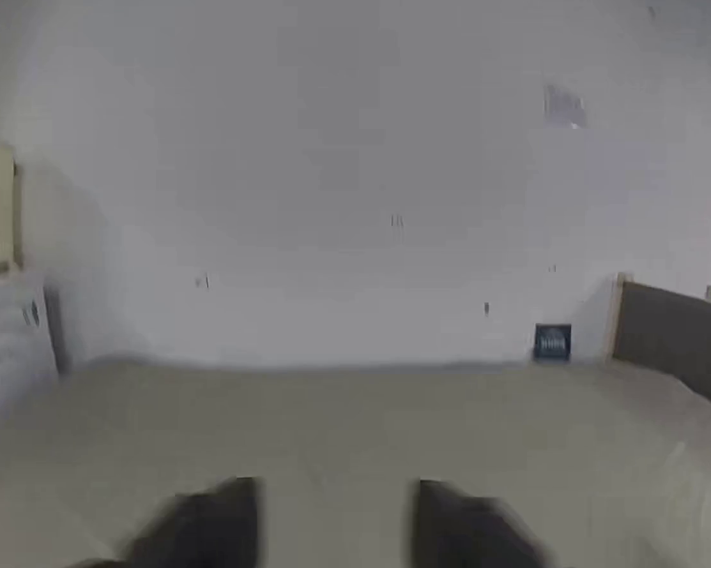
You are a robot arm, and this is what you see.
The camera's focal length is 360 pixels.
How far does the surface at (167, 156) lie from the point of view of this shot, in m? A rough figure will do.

About 1.08 m.

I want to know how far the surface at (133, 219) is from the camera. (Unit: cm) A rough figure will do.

It's roughly 109 cm from the lens.

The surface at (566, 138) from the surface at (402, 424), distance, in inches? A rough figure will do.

Around 48 in.

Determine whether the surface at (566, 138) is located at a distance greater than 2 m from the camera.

No.

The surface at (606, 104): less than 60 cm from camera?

No.

